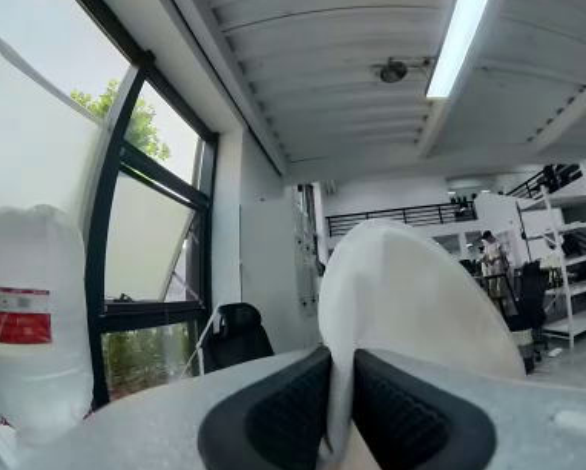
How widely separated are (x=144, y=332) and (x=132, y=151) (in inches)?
39.65

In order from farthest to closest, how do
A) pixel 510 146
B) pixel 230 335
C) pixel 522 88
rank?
pixel 510 146 → pixel 522 88 → pixel 230 335

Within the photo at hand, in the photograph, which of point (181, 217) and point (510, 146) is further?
point (510, 146)

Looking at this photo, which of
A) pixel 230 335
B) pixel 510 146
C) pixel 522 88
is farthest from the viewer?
pixel 510 146

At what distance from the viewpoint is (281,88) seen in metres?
1.96

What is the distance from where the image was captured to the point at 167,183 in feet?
4.84

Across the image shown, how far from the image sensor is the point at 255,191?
2249mm

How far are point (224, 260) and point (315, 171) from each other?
191.8cm

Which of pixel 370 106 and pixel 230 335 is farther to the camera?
pixel 370 106

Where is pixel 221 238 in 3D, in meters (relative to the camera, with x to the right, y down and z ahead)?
(-0.569, 0.030, 1.855)

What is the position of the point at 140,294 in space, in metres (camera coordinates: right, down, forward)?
(-0.891, 0.333, 1.250)

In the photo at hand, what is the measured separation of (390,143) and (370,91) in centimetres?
103.2

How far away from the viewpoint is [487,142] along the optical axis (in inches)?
97.36

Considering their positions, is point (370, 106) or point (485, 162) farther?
point (485, 162)

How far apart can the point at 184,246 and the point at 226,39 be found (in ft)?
5.16

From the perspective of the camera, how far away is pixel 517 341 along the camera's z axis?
4.934 ft

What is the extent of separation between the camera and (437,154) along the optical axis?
2.73 metres

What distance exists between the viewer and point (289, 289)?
5.322ft

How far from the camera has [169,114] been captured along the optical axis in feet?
5.13

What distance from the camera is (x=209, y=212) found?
75.57 inches

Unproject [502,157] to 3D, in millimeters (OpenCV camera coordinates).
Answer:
(3028, -1186, 2446)

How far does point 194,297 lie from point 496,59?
3306 mm

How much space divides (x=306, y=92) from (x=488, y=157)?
9.029 ft
